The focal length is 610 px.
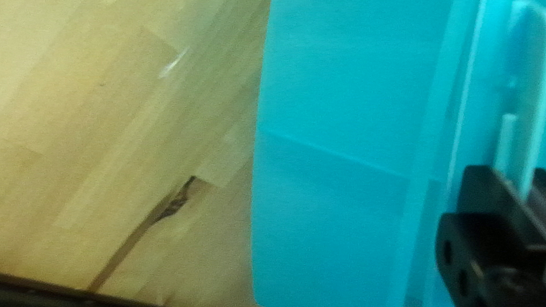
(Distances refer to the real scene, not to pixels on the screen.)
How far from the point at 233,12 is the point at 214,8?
0.035 ft

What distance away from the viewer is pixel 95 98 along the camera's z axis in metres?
0.273

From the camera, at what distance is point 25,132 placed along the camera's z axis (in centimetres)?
26.2

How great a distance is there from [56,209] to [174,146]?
66 mm

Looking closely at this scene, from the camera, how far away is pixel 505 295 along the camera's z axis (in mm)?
115

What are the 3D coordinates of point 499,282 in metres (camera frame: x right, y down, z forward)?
(0.045, 0.026, 0.120)

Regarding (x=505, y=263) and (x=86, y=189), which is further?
(x=86, y=189)

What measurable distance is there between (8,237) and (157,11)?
5.08 inches

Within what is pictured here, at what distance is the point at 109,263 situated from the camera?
33.7 cm

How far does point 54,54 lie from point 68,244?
4.25 inches

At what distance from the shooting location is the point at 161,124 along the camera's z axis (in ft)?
0.996

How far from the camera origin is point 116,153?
297 mm

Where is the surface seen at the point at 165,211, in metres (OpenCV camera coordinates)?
(-0.060, 0.033, 0.339)

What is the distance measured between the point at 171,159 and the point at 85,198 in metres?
0.048

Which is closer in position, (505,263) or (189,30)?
(505,263)

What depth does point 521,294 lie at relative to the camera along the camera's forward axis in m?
0.115

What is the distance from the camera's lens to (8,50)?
239mm

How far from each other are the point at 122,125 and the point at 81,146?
2.1 centimetres

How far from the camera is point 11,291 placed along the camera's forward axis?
0.289 m

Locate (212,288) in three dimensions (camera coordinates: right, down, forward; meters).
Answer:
(-0.041, 0.092, 0.409)
